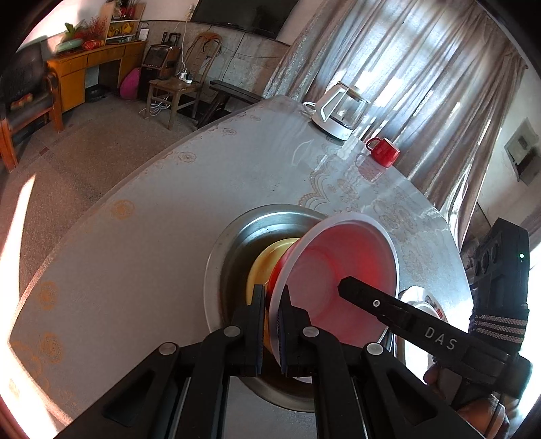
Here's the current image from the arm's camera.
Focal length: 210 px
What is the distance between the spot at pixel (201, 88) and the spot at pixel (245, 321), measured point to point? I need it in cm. My estimate is 221.5 centimetres.
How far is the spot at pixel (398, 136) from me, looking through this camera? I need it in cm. 139.7 centimetres, roughly.
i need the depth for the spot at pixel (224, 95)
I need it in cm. I'd estimate 149.3 centimetres.
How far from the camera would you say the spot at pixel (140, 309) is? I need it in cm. The spot at pixel (140, 309) sits about 13.6 centimetres away.
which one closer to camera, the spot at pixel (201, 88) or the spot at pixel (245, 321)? The spot at pixel (245, 321), it seems.
